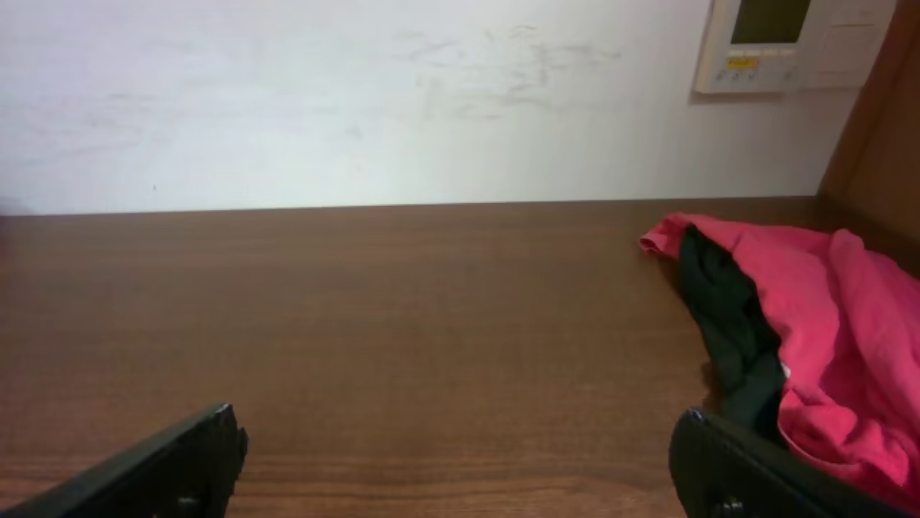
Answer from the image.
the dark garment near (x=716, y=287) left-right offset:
Right: 22.1cm.
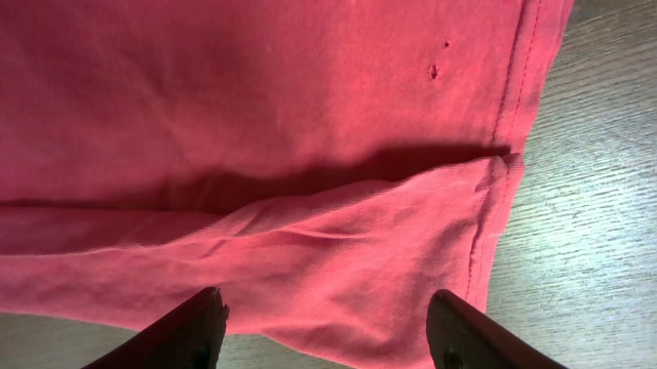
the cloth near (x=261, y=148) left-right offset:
Left: 3.1cm.
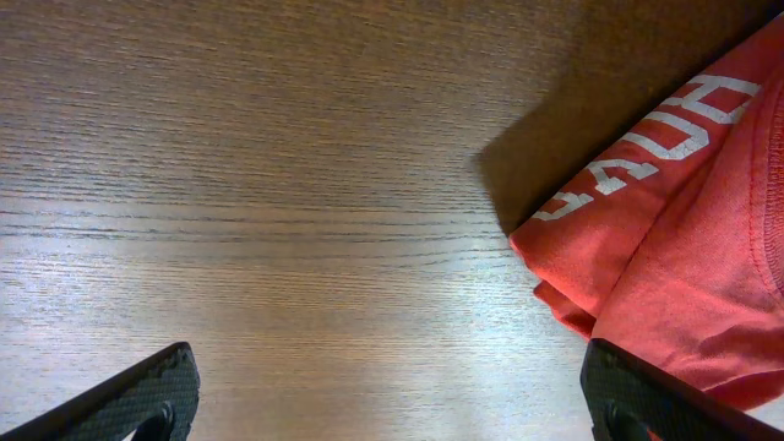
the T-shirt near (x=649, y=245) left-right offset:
Right: 10.1cm.
